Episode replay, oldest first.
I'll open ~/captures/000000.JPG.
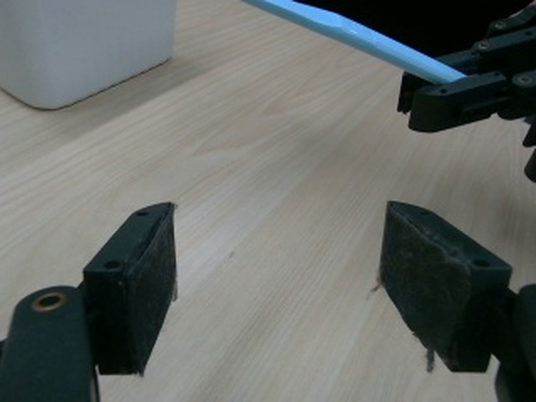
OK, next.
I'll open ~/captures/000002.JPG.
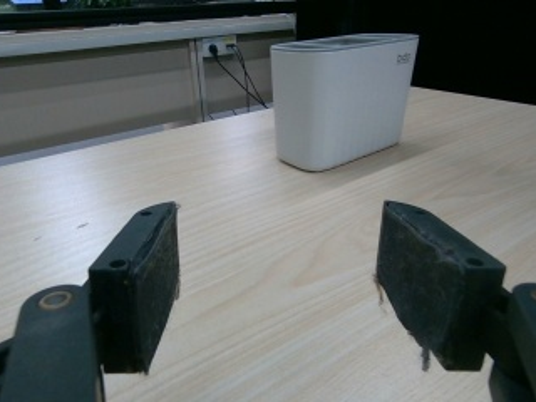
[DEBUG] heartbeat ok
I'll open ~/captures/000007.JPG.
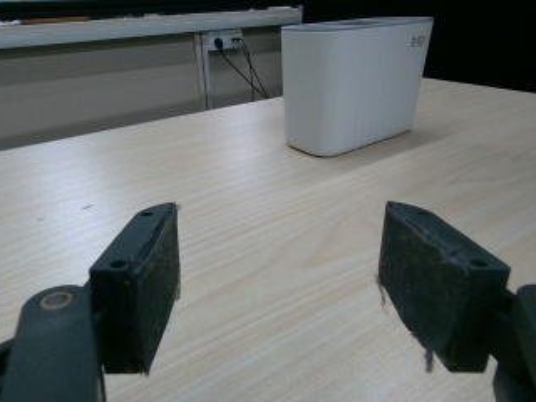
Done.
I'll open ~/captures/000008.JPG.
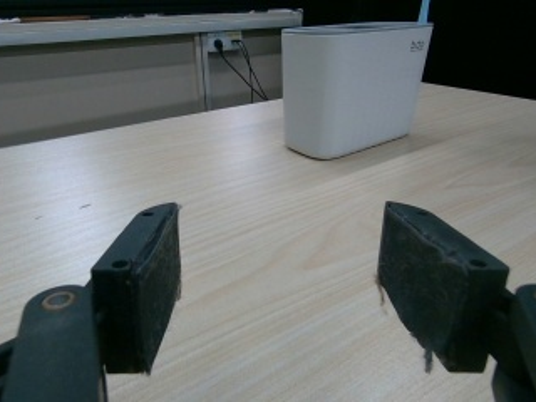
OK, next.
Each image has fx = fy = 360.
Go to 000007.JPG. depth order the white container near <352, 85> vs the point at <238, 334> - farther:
The white container near <352, 85>.
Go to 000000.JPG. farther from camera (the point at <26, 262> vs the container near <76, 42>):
The container near <76, 42>.
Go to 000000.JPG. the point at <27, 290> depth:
16.4 centimetres.
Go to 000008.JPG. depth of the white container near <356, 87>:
32.1 centimetres.
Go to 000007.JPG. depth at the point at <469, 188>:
28.7 centimetres.
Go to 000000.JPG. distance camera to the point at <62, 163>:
22.0 centimetres.
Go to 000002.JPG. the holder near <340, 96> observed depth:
32.2 centimetres.
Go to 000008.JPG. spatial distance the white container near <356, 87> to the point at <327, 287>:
19.7 centimetres.
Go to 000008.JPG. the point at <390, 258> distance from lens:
10.2 centimetres.
